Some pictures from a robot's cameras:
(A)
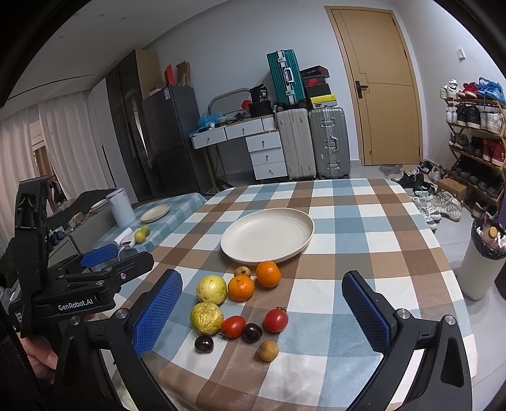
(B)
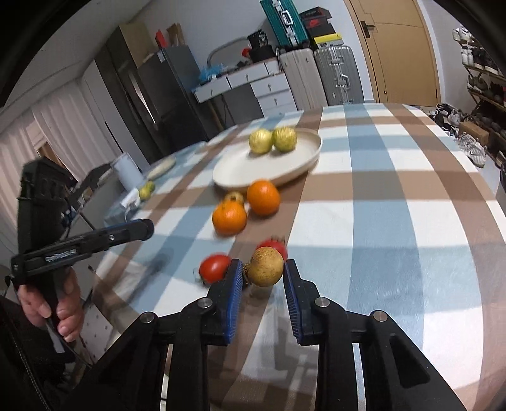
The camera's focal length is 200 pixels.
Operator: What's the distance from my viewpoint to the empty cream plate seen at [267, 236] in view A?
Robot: 0.433 meters
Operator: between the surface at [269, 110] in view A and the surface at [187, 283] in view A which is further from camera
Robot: the surface at [269, 110] in view A
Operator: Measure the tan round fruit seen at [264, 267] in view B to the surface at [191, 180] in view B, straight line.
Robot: 0.374 meters
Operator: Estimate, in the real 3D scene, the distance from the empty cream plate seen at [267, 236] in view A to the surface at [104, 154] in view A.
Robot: 3.614 meters
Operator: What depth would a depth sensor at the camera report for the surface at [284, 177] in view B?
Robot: 0.254 meters
